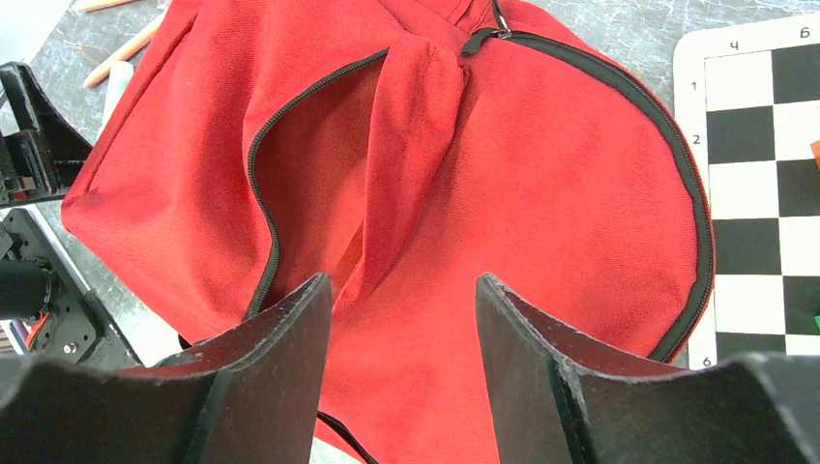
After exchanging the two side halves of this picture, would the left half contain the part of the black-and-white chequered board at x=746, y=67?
yes
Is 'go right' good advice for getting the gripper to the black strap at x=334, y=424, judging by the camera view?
no
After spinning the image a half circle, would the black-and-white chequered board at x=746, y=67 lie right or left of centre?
left
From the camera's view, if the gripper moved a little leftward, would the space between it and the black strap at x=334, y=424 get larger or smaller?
smaller
